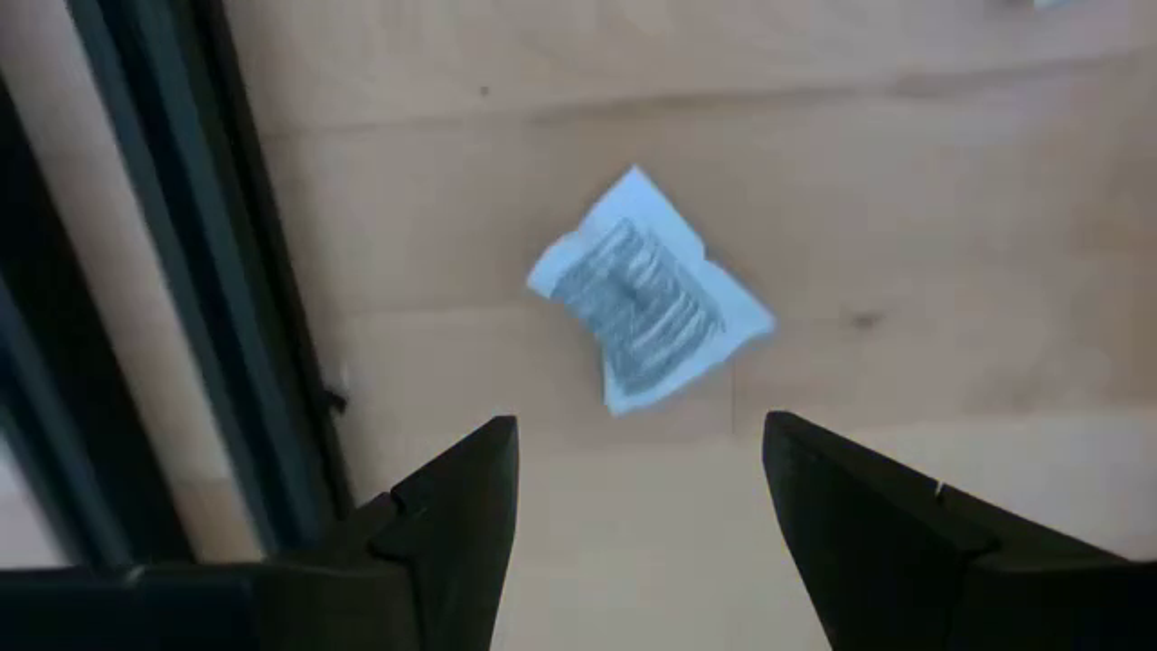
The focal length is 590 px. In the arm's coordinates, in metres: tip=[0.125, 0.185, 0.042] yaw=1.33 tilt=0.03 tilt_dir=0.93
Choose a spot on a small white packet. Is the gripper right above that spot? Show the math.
Small white packet: pixel (669, 313)
Going straight down, the gripper lands at: (619, 349)
Offset right in the image ~ 0.012 m
Offset up in the image ~ 0.008 m
Image right, in the arm's axes = (cos(yaw), sin(yaw)) = (cos(1.33), sin(1.33)) = (0.238, 0.971)
Image up, in the arm's axes = (-sin(yaw), cos(yaw)) = (-0.971, 0.238)
Move = offset right * image right + offset up * image up = 0.012 * (0.238, 0.971) + 0.008 * (-0.971, 0.238) = (-0.005, 0.014) m
Target = tip + move = (0.125, 0.185) + (-0.005, 0.014) = (0.120, 0.199) m
Distance to move = sqrt((-0.005)**2 + 0.014**2) = 0.015 m
Lined up (within 0.02 m)? 0.015 < 0.02, so yes
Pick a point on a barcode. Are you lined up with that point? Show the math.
Barcode: pixel (628, 290)
Going straight down, the gripper lands at: (619, 349)
Offset right in the image ~ 0.002 m
Offset up in the image ~ 0.015 m
Image right, in the arm's axes = (cos(yaw), sin(yaw)) = (cos(1.33), sin(1.33)) = (0.238, 0.971)
Image up, in the arm's axes = (-sin(yaw), cos(yaw)) = (-0.971, 0.238)
Move = offset right * image right + offset up * image up = 0.002 * (0.238, 0.971) + 0.015 * (-0.971, 0.238) = (-0.014, 0.006) m
Target = tip + move = (0.125, 0.185) + (-0.014, 0.006) = (0.111, 0.191) m
Distance to move = sqrt((-0.014)**2 + 0.006**2) = 0.015 m
Lined up (within 0.02 m)? 0.015 < 0.02, so yes
